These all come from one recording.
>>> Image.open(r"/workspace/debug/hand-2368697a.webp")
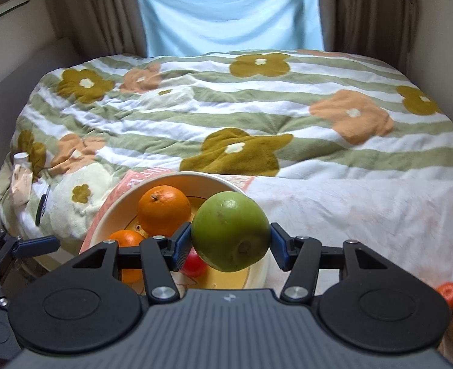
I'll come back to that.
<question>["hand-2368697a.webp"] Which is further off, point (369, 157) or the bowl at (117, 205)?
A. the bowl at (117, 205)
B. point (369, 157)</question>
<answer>B</answer>
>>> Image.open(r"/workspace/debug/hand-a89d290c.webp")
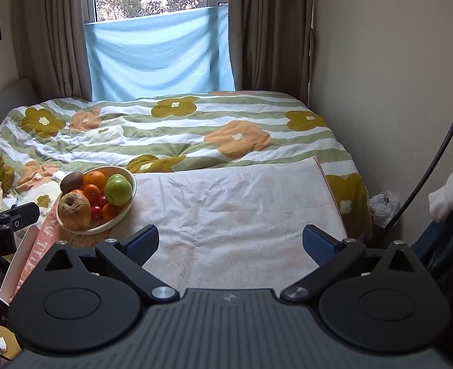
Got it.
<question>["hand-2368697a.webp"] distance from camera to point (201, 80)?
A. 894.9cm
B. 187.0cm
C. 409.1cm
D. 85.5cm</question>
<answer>D</answer>
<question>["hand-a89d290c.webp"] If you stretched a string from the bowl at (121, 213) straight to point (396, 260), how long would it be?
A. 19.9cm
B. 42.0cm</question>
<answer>B</answer>
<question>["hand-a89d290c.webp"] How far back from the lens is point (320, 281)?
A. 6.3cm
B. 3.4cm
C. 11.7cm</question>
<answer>A</answer>
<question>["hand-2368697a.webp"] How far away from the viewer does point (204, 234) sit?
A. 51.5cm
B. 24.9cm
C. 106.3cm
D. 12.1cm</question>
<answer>D</answer>
